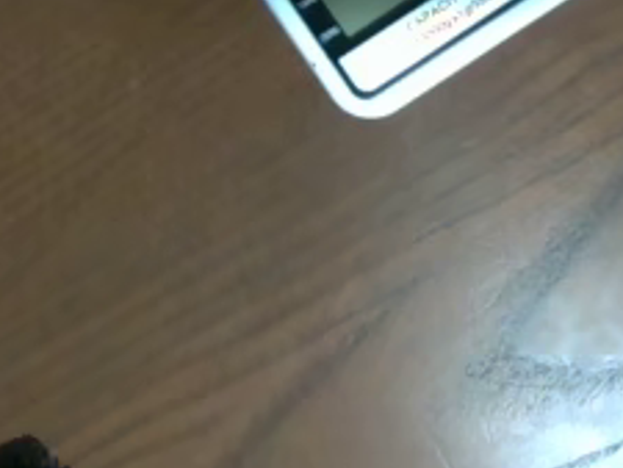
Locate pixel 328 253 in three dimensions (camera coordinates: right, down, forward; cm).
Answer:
(0.6, 0.6, 27.9)

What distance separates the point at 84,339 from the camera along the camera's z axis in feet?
0.96

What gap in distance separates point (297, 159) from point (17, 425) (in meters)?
0.12

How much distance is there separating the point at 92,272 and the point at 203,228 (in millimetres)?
36

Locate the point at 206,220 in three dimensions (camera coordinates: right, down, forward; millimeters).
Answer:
(-30, -4, 283)

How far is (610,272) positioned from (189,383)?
0.13m

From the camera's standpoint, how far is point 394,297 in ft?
0.91

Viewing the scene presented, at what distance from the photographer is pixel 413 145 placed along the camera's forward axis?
27.1 centimetres

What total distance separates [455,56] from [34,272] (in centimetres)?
14.1

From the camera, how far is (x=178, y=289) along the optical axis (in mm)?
287

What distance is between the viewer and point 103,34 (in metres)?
0.28

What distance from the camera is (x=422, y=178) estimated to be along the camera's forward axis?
27.2 centimetres

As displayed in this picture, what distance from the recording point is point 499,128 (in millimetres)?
266

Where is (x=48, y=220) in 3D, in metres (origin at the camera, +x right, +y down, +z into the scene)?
(-0.075, -0.005, 0.289)

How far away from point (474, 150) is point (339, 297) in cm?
6.1

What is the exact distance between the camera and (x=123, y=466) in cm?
29.8

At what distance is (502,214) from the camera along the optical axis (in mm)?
270

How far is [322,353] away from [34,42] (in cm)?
12.4
